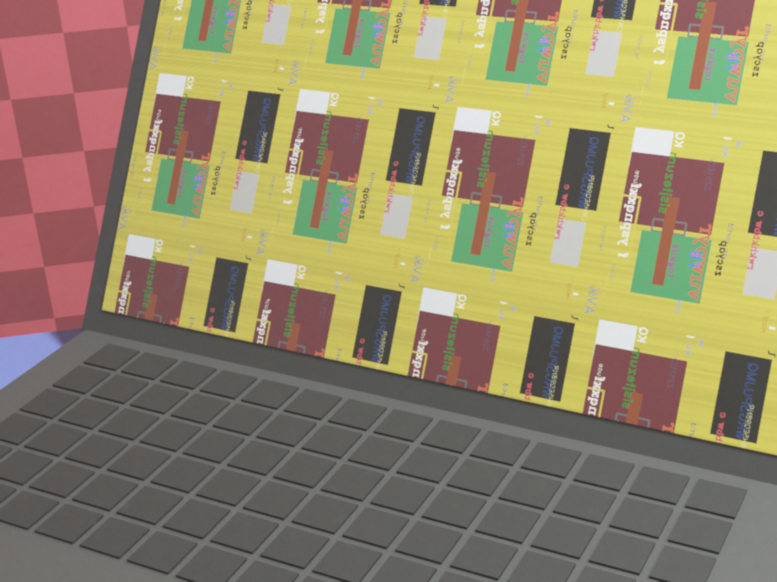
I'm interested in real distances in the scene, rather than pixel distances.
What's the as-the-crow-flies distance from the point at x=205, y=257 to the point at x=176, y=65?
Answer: The Euclidean distance from the point at x=205, y=257 to the point at x=176, y=65 measures 8 centimetres.
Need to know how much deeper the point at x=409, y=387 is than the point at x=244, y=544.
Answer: In this image, the point at x=409, y=387 is behind the point at x=244, y=544 by roughly 7 centimetres.
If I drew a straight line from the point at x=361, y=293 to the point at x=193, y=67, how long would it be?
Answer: The actual distance between the point at x=361, y=293 and the point at x=193, y=67 is close to 12 centimetres.
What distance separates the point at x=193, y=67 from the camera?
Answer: The point at x=193, y=67 sits 54 centimetres from the camera.
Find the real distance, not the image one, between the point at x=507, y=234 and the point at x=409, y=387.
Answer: A string stretched from the point at x=507, y=234 to the point at x=409, y=387 would measure 7 centimetres.
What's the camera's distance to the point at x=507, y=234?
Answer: Measured from the camera, the point at x=507, y=234 is 48 centimetres away.
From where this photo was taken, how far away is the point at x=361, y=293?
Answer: From the viewpoint of this photo, the point at x=361, y=293 is 50 centimetres away.
